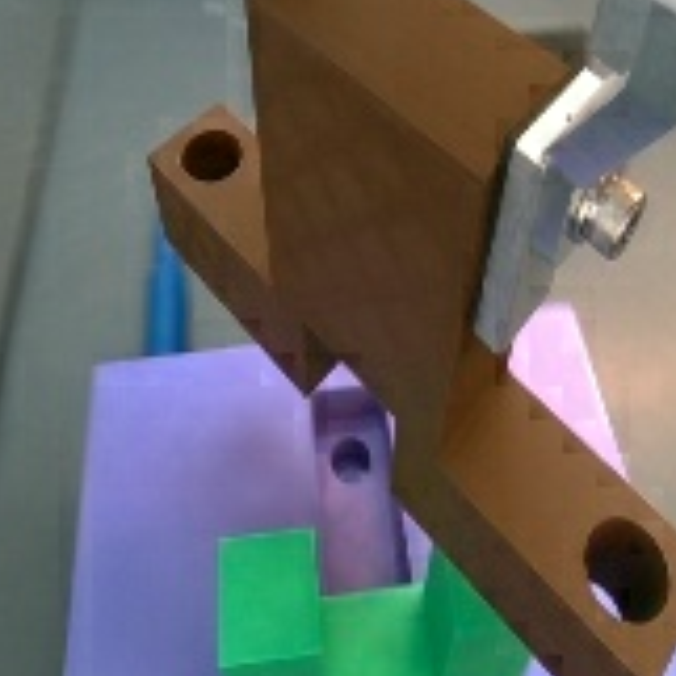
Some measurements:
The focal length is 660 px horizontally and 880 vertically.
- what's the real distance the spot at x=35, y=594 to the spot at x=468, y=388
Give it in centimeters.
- 24.5cm.
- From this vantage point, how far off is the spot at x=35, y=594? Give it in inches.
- 12.3in.
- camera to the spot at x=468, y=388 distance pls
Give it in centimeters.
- 15.9cm.
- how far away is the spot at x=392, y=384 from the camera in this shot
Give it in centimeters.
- 16.4cm.
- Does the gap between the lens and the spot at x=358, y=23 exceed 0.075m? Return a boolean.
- True
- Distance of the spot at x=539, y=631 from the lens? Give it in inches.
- 6.5in.
